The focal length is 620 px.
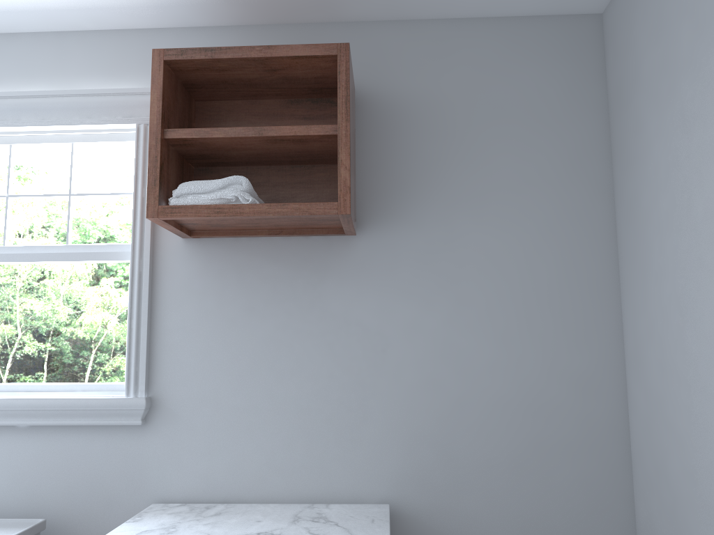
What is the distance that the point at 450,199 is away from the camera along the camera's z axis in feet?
7.46

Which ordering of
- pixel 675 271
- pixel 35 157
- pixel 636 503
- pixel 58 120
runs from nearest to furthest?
pixel 675 271
pixel 636 503
pixel 58 120
pixel 35 157

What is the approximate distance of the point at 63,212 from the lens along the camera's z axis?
14.3 m

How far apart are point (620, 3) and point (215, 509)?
87.8 inches

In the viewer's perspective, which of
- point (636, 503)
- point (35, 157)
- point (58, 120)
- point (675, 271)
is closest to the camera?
point (675, 271)

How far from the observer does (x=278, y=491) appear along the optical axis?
2164mm

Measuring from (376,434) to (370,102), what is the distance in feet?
4.02

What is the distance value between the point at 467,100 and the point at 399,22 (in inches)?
16.0

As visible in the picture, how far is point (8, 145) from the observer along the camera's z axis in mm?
2462

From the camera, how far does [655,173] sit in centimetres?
190

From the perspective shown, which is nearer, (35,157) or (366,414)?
(366,414)

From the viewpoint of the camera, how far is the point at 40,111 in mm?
2355

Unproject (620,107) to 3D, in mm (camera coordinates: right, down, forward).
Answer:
(928, -563, 2174)

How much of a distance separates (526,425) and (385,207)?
92cm

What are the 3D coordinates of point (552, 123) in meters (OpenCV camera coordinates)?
(0.73, -0.53, 2.29)

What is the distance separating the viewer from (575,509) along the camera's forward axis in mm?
2111

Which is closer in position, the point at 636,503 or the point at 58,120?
the point at 636,503

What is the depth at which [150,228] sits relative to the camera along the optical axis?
7.50 feet

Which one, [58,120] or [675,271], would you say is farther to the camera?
[58,120]

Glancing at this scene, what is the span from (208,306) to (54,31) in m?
1.27

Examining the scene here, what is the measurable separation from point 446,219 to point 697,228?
85 centimetres

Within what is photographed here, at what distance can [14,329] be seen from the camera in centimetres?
1316

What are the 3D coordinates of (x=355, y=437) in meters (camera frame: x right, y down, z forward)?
(0.00, 0.60, 2.18)
